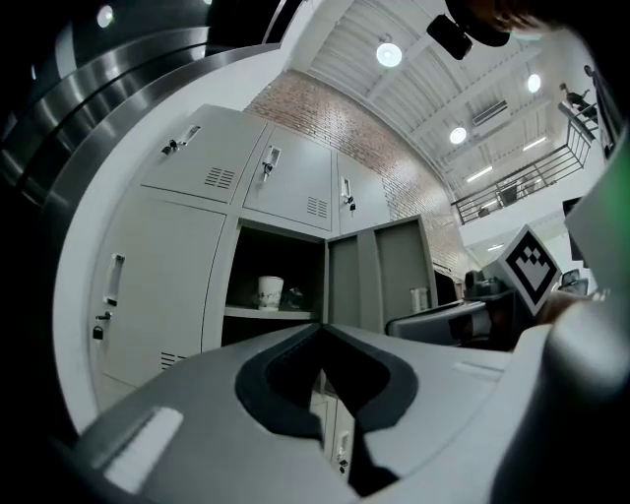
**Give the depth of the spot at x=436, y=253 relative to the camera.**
194.7 cm

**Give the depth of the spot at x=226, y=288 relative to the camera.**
29.2 cm

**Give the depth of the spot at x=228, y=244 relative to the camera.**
30.4 cm

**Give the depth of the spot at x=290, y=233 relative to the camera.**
39.9 cm

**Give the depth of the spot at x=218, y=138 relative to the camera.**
35.2 cm

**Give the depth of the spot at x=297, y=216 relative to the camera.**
41.2 cm

